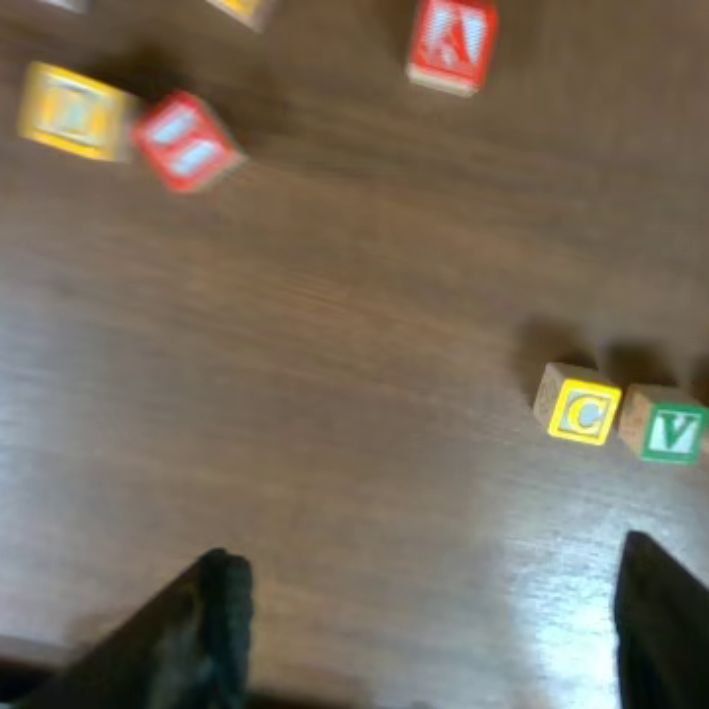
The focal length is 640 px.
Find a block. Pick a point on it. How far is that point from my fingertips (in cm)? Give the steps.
Where the fingertips would meet: pixel (405, 582), depth ≈ 9.5 cm
Block: pixel (451, 40), depth ≈ 25.7 cm
Ahead = object depth − fingertip depth = 25.7 − 9.5 = 16.2 cm
Right of the fingertips ≈ 1.7 cm
Down from the fingertips ≈ -16.1 cm
Total distance = √(ahead² + right² + down²) = √(16.2² + 1.7² + (-16.1)²) = 22.9 cm
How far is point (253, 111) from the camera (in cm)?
28.8
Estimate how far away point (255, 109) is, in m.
0.288
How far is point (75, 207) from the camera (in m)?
0.294
